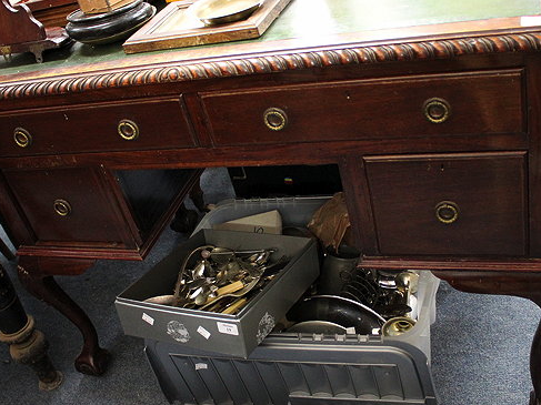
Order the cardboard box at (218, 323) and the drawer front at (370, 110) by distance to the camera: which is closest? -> The drawer front.
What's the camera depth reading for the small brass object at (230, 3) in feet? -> 6.4 feet.
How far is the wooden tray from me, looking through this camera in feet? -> 6.1 feet.
